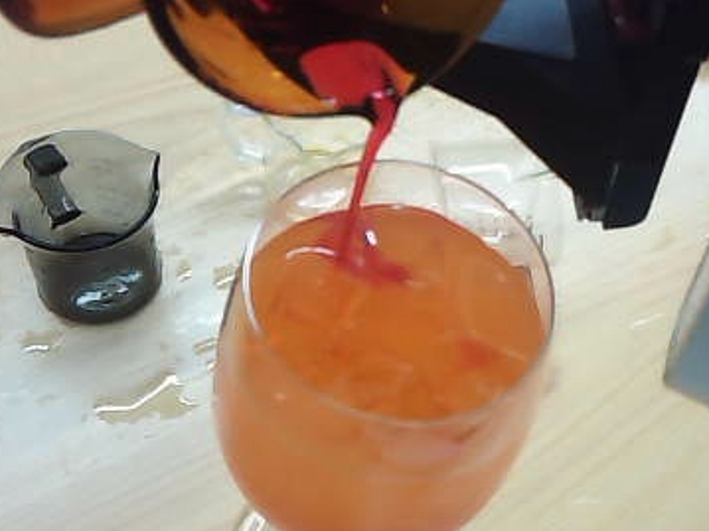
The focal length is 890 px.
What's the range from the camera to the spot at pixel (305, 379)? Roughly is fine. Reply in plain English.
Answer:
I'd say 17 cm.
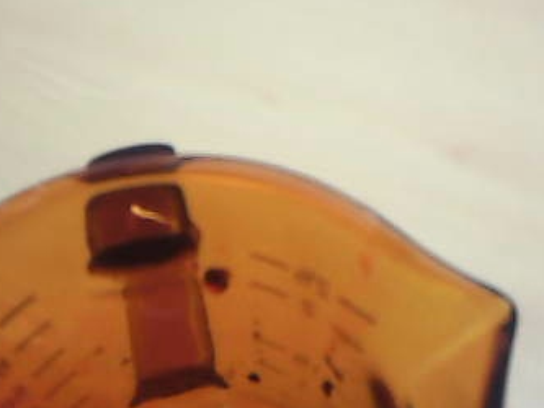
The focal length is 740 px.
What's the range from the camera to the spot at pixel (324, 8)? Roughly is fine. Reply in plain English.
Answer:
I'd say 43 cm.
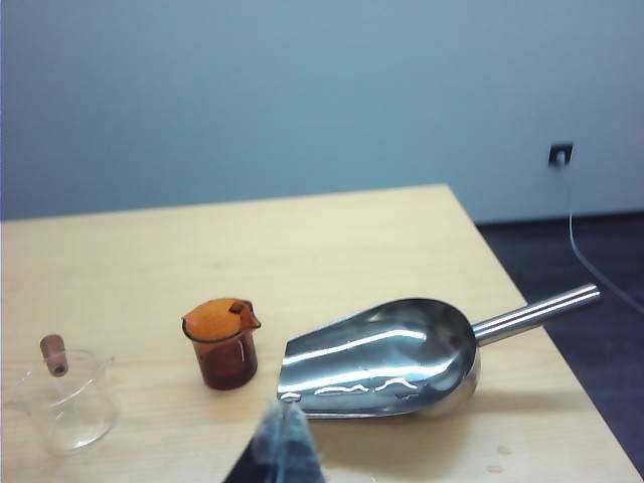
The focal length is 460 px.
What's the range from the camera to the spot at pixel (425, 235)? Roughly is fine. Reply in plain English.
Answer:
I'd say 61 cm.
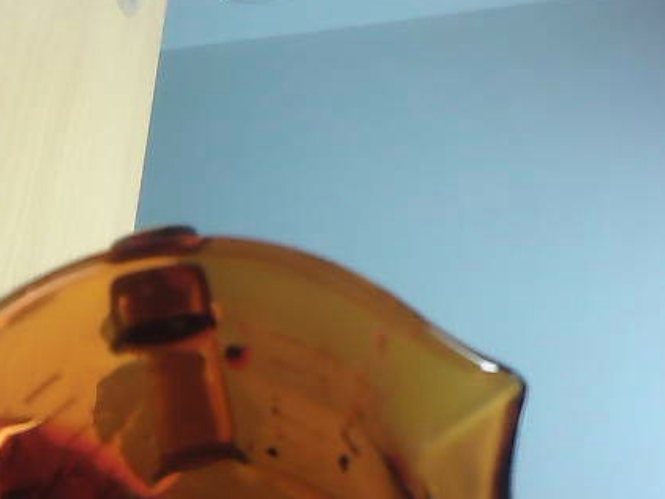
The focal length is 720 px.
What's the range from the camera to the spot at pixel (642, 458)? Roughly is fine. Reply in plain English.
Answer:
I'd say 161 cm.
